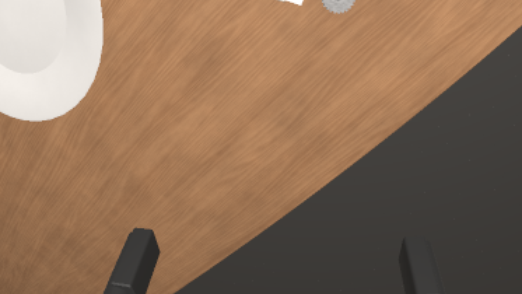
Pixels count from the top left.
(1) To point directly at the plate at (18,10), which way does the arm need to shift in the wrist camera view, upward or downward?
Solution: up
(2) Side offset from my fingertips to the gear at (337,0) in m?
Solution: right 0.033
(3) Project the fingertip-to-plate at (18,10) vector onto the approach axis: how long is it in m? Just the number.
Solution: 0.271
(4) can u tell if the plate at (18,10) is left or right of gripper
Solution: left
